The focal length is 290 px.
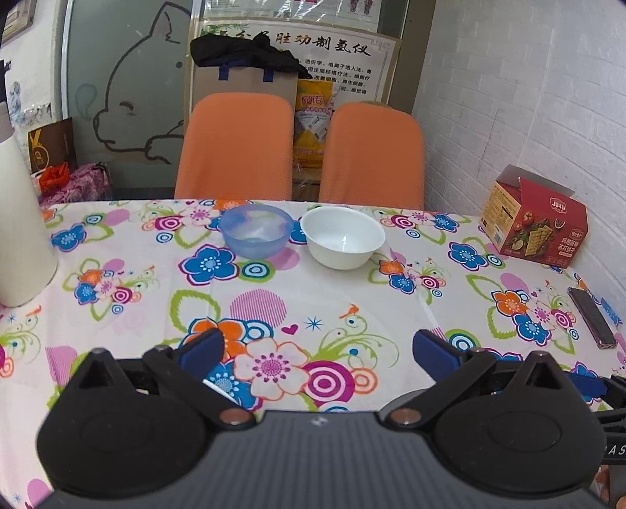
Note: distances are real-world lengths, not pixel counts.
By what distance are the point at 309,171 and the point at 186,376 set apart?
1226 millimetres

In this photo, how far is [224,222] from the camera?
0.371m

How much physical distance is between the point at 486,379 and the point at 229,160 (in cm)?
89.1

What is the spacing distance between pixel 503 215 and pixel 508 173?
9.3 centimetres

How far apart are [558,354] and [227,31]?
1499 mm

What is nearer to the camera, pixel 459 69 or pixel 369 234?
pixel 369 234

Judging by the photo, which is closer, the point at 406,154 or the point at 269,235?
the point at 269,235

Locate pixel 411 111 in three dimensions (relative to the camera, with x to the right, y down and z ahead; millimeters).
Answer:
(445, -745, 1277)

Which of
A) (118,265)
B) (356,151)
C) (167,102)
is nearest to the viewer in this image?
(118,265)

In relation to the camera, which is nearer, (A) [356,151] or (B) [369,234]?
(B) [369,234]

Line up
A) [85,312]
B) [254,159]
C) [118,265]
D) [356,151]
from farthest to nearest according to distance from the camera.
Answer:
[356,151], [254,159], [118,265], [85,312]

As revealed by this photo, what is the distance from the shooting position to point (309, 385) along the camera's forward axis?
0.252 metres

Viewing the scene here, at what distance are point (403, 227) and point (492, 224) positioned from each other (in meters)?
0.209

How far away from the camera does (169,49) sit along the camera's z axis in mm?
936

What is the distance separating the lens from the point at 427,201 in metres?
1.190

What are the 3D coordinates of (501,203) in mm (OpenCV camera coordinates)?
(361, -115, 503)

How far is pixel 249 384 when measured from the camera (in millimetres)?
243

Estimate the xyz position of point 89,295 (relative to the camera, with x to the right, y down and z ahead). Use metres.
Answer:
(-0.289, 0.044, 0.274)

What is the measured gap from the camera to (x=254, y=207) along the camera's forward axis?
0.412 m

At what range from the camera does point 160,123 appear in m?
1.164

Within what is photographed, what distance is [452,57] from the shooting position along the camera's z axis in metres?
0.892

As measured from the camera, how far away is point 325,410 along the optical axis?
9.19 inches

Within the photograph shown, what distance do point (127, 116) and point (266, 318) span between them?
1435 millimetres
